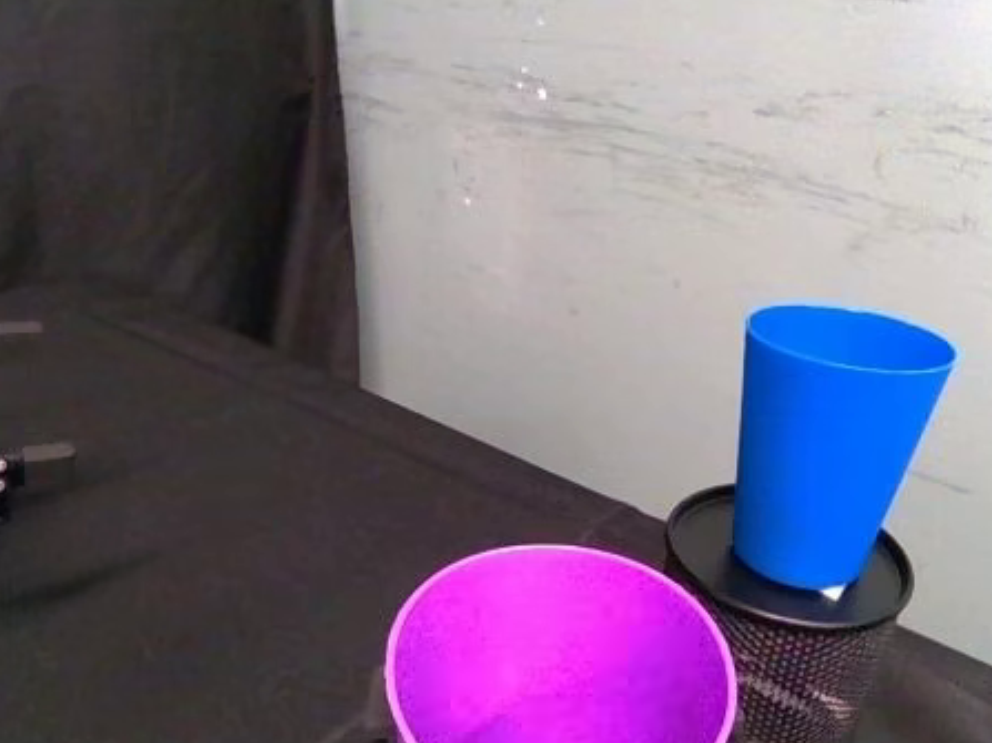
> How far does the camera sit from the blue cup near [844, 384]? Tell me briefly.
The range from the camera to the blue cup near [844, 384] is 247 millimeters.
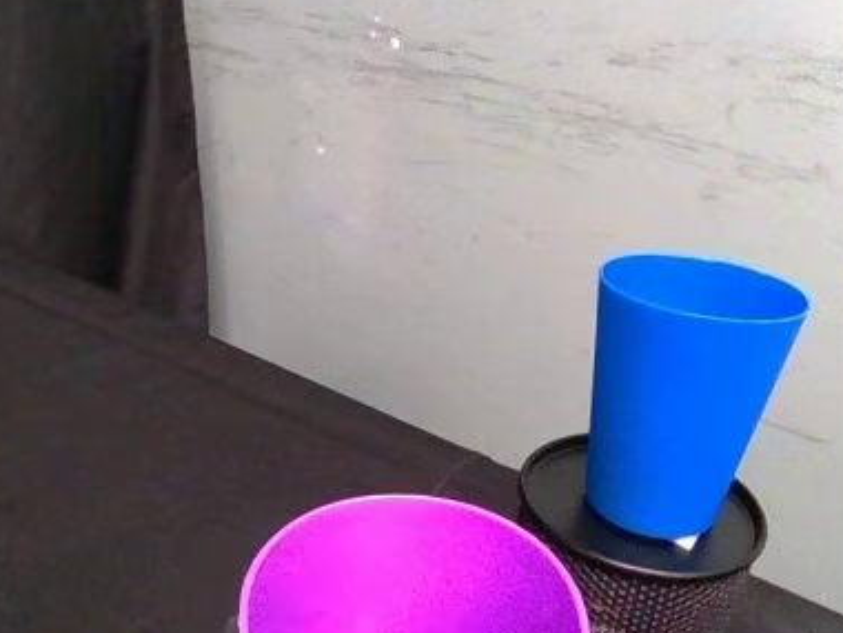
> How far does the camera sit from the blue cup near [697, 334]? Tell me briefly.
The range from the camera to the blue cup near [697, 334] is 247 millimeters.
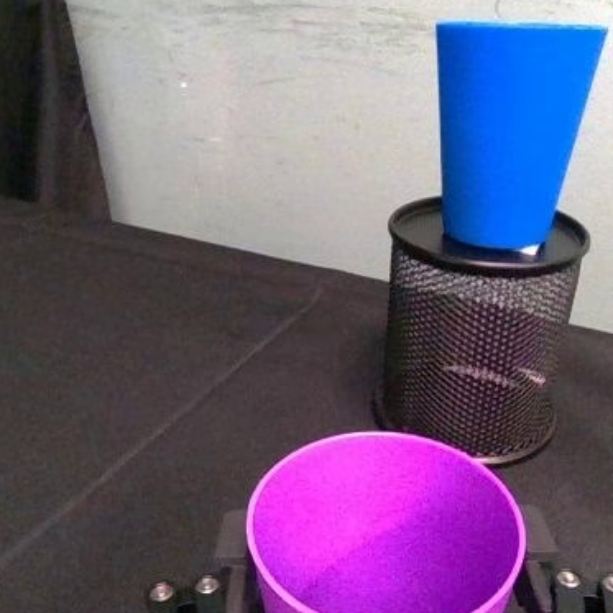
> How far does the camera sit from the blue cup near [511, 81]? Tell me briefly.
The range from the camera to the blue cup near [511, 81] is 222 millimeters.
